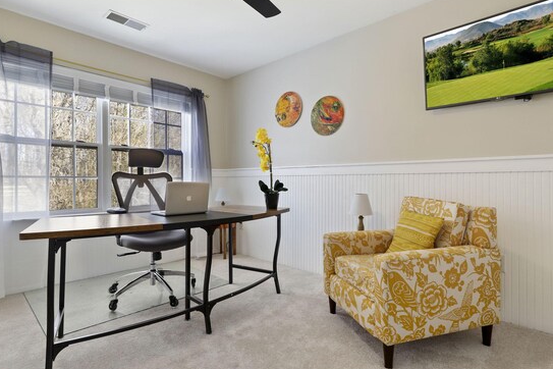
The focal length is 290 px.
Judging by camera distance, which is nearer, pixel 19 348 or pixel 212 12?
pixel 19 348

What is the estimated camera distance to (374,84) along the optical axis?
279cm

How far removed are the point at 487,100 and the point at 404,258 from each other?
57.4 inches

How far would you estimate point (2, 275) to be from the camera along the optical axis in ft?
8.48

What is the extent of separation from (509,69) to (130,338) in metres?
3.14

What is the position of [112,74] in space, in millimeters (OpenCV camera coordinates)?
(-1805, -1212, 3262)

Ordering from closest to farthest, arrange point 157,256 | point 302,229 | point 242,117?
point 157,256, point 302,229, point 242,117

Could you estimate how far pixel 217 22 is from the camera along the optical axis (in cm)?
283

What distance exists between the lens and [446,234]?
6.16ft

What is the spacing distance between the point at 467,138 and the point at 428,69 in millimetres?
644

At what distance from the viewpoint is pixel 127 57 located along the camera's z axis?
3377 millimetres

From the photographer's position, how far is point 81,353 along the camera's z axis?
1.79 m

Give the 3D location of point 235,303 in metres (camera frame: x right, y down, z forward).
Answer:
(-0.33, 0.98, 2.47)

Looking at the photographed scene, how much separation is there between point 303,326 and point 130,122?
295 centimetres

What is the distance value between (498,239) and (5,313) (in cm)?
373

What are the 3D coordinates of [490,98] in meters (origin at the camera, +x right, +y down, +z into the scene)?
(1.57, -0.63, 2.08)

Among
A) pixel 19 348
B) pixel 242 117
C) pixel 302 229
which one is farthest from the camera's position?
pixel 242 117

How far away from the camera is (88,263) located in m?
3.10

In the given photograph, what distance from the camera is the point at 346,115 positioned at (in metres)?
3.01

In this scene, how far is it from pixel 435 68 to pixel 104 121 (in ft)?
11.0

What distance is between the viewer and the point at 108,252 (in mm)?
3239

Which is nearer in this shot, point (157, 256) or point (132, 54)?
point (157, 256)

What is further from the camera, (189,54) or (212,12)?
(189,54)
